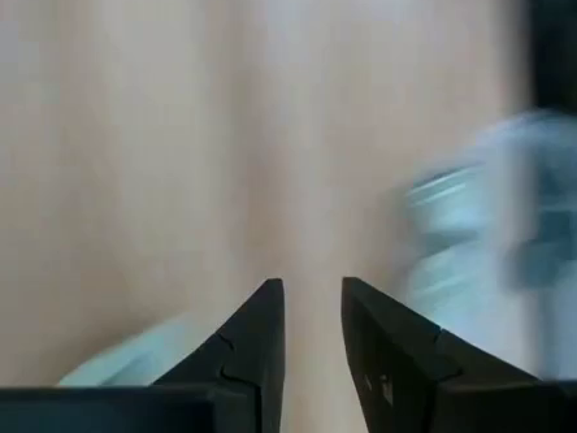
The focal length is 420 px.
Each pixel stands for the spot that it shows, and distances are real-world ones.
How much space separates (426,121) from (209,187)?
12.0cm

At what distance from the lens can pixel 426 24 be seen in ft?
0.68

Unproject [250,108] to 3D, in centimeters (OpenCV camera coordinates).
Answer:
(-1.4, -4.0, 15.4)

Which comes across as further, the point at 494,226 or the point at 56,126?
the point at 494,226

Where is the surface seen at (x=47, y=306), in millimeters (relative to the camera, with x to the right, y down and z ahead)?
(-69, 26, 117)

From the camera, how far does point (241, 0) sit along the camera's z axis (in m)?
0.15

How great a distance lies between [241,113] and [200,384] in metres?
0.11

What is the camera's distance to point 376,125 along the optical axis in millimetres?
190

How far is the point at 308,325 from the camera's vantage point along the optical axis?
0.558 feet

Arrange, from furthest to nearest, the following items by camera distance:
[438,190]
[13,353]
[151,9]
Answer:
[438,190], [151,9], [13,353]

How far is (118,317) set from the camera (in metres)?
0.13

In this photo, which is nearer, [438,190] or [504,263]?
[438,190]

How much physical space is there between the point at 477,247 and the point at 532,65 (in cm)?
12.2

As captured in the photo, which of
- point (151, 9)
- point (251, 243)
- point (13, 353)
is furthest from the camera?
point (251, 243)

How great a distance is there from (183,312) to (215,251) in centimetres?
2.3

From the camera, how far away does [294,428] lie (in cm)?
16.7

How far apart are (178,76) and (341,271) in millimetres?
100

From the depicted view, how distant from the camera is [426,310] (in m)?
0.21

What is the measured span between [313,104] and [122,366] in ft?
0.39

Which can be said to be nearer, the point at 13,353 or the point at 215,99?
the point at 13,353

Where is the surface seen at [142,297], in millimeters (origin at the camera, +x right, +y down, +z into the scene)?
(-47, 26, 133)

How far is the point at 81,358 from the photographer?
0.12 meters

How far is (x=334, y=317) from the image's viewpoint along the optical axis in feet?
0.58
